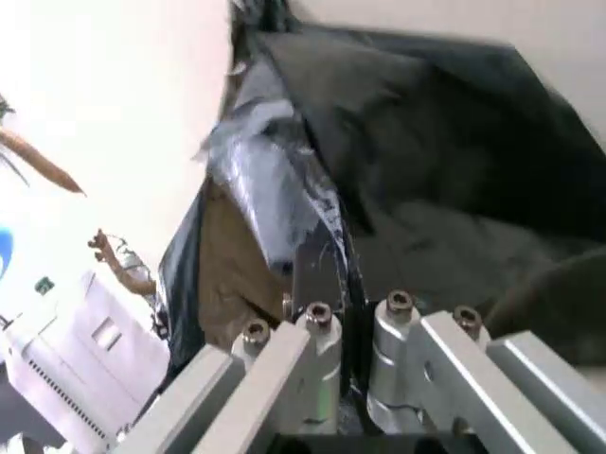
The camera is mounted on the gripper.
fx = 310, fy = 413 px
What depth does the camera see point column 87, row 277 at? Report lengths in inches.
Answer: 43.7 in.
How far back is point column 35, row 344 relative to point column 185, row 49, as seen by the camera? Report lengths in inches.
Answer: by 21.1 in
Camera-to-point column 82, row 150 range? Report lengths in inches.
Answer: Estimated at 22.6 in.
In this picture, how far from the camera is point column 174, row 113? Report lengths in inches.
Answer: It's roughly 17.7 in from the lens.
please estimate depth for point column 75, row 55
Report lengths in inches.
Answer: Maybe 18.8 in.
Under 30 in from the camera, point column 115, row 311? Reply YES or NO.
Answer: NO.
